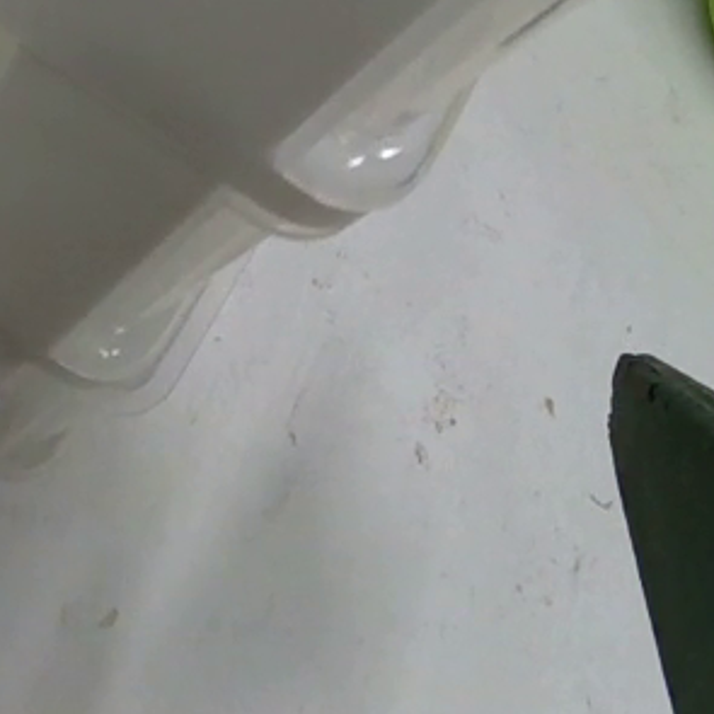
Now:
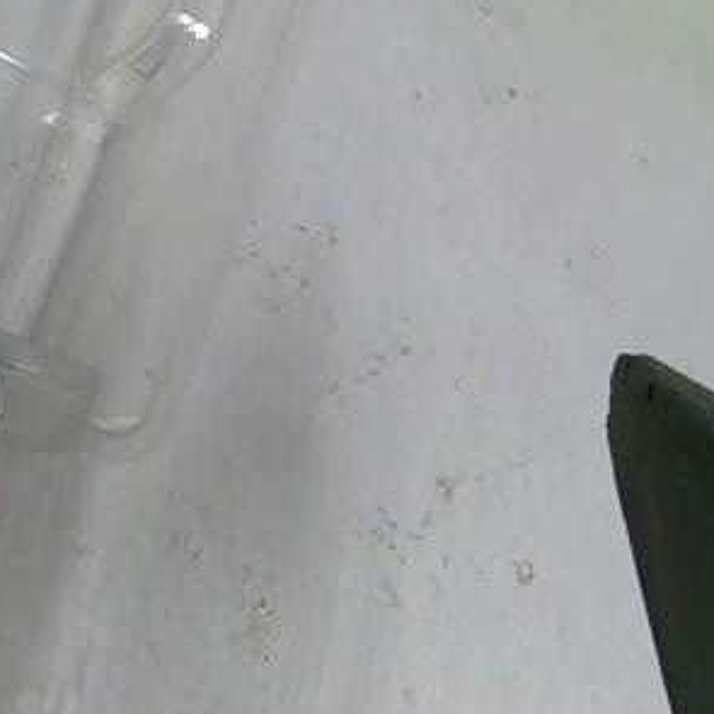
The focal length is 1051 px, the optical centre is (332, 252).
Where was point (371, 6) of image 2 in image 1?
out of view
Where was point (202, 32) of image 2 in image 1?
hidden
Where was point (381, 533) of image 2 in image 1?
out of view
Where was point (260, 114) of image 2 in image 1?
hidden
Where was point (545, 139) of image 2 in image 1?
out of view
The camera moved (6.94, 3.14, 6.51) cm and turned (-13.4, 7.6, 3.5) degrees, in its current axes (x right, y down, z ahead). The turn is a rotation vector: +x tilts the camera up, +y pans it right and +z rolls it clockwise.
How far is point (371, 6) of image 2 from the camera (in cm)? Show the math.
Same point in image 1: out of view, so can't triangulate
Depth by eye ~ 26.7 cm
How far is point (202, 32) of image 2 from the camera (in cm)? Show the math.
Same point in image 1: hidden, so can't triangulate
Depth by eye ~ 23.4 cm
